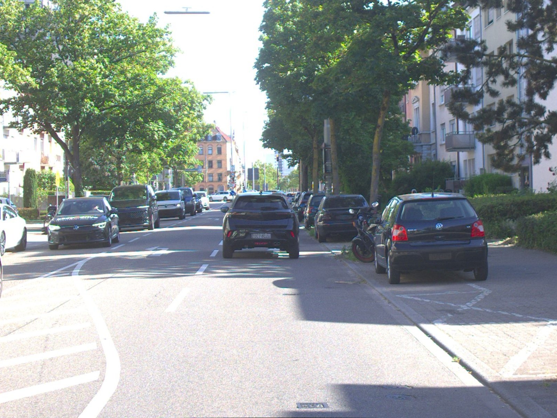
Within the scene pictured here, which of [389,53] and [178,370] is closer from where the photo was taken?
[178,370]

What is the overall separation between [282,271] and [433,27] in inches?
357

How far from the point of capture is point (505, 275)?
1993cm

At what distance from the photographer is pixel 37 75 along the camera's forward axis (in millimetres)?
51237

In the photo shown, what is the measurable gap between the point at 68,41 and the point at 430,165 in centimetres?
3048

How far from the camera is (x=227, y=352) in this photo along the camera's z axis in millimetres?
11314

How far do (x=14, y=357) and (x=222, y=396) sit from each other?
288cm

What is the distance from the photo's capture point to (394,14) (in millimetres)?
26740

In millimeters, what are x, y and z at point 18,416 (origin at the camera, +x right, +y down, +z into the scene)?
(-1786, 1416, 8195)

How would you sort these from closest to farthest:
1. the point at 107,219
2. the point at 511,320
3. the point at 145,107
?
the point at 511,320
the point at 107,219
the point at 145,107

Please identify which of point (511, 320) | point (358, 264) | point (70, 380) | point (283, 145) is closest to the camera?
point (70, 380)

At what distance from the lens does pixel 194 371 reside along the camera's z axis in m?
10.2

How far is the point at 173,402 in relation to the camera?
8.69 meters

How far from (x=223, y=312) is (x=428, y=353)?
4207 millimetres

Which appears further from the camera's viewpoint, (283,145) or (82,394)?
(283,145)

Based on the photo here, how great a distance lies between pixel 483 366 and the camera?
1032cm

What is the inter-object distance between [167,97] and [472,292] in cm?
3687

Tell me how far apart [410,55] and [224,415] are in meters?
21.8

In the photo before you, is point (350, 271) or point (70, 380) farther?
point (350, 271)

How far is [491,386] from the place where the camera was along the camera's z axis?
9488 millimetres

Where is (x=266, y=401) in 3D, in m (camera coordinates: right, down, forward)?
(-0.09, 1.40, 8.74)

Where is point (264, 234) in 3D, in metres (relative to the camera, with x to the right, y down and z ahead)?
(-0.32, 0.55, 26.50)

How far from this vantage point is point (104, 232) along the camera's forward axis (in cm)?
3408
